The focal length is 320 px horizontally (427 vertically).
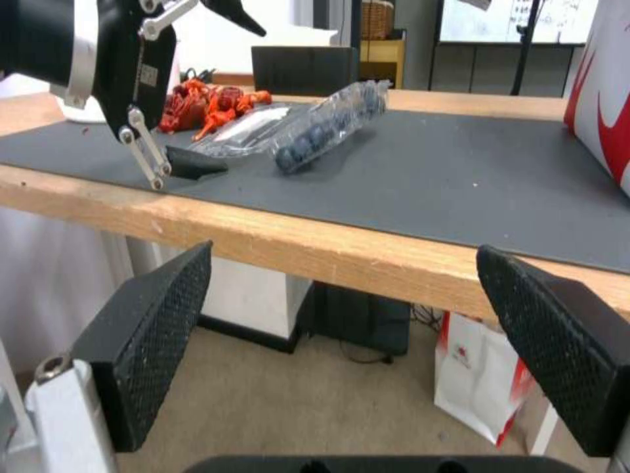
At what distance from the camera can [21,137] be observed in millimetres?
443

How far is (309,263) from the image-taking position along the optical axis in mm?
228

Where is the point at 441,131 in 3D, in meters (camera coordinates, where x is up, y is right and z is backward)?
(0.116, 0.183, -0.460)

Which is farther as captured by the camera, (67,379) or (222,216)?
(222,216)

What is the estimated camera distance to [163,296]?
0.087 metres

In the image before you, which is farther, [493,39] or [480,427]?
[493,39]

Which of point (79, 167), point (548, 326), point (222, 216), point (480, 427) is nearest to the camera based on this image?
point (548, 326)

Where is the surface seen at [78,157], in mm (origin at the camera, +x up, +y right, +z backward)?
(72, -285, -377)

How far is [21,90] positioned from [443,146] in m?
0.994

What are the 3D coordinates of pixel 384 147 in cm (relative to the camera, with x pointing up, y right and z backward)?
(8.5, 8.6, -39.8)

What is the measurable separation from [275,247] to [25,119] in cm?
56.8

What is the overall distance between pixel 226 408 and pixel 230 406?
0.51 inches

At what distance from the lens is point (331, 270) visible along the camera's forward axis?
8.83 inches

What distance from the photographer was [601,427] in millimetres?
68

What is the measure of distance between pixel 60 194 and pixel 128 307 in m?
0.296

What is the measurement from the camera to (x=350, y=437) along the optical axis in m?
0.964

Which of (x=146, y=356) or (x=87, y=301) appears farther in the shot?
(x=87, y=301)

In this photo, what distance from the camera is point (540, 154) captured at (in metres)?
0.374

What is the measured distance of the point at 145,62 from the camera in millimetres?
233

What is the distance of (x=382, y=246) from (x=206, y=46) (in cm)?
85.5

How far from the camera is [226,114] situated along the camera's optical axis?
0.490 m

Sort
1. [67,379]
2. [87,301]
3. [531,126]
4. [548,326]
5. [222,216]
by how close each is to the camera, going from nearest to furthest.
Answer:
1. [67,379]
2. [548,326]
3. [222,216]
4. [531,126]
5. [87,301]

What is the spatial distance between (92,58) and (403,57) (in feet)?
7.969
